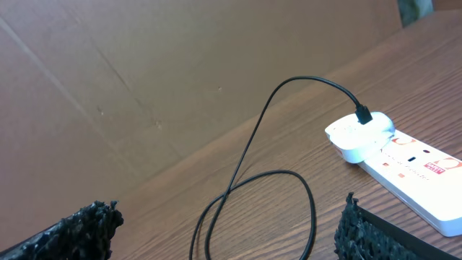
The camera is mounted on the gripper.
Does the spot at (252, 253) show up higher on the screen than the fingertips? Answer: No.
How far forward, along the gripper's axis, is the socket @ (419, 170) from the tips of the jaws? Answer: 12.7 centimetres.
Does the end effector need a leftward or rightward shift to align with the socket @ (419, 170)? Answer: Right.
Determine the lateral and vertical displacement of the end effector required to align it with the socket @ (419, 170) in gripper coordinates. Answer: Right: 19.3 centimetres and down: 6.5 centimetres.
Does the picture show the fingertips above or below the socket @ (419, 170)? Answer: Below.
